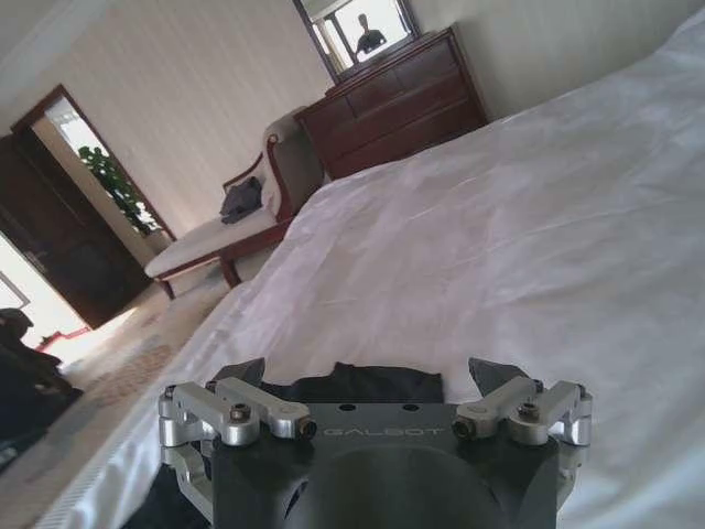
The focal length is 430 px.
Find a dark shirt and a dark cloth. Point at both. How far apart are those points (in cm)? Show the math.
Dark shirt: pixel (372, 39), depth: about 304.4 cm
Dark cloth: pixel (243, 198), depth: about 338.9 cm
Offset across the image: about 147.1 cm
Depth offset = 338.9 - 304.4 = 34.5 cm
Distance = sqrt(offset across the image^2 + depth offset^2) = sqrt(147.1^2 + 34.5^2) = 151.1 cm
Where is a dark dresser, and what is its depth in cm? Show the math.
Position in the image: (412, 101)
Opposite edges: (311, 138), (469, 75)
Size in the image = sqrt((469 - 311)^2 + (138 - 75)^2) = 170 px
Actual size: about 112.1 cm
Distance = focal length * actual size / size in the image = 430 * 112.1 / 170 = 283.5 cm
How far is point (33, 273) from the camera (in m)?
4.249
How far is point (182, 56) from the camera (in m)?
3.507
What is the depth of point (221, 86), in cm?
356.0
